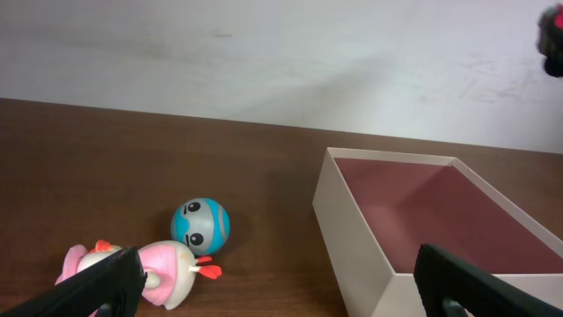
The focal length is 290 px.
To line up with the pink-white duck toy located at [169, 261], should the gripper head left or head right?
Left
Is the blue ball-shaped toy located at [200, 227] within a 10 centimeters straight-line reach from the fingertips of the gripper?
No
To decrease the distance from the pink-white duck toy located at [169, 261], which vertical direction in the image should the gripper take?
Down
